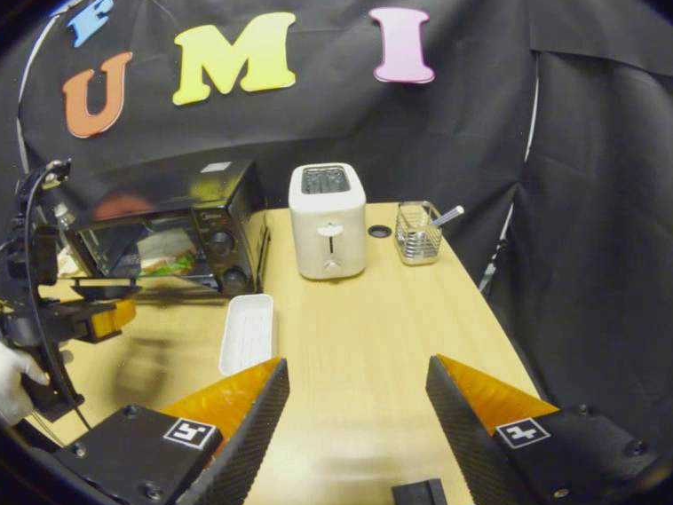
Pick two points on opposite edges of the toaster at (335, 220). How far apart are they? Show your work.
Actual size ≈ 11.7 cm
Endpoints: (291, 222), (365, 220)
Size in pixels = √((365 − 291)² + (222 − 220)²) = 74 px
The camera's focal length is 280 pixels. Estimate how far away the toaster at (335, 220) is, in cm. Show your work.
Depth = focal length × actual size ÷ size in pixels = 280 × 11.7 ÷ 74 = 44.3 cm
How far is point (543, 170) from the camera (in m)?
0.67
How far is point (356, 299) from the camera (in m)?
0.47
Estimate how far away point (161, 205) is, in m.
0.37
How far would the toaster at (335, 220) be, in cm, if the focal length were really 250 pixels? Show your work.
Depth = focal length × actual size ÷ size in pixels = 250 × 11.7 ÷ 74 = 39.5 cm
